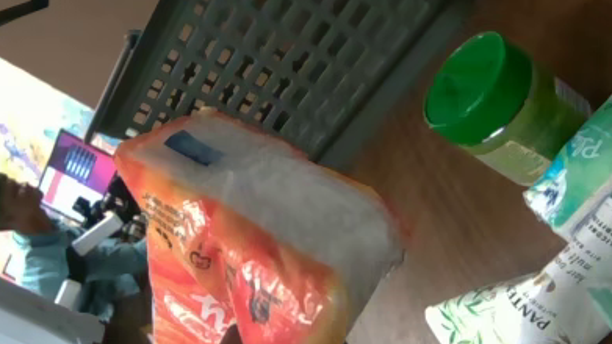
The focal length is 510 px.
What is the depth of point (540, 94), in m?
0.279
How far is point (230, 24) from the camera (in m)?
0.496
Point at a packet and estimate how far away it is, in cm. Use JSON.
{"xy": [590, 164], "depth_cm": 25.5}
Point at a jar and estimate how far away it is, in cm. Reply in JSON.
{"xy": [504, 110], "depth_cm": 27.9}
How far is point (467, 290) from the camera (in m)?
0.338
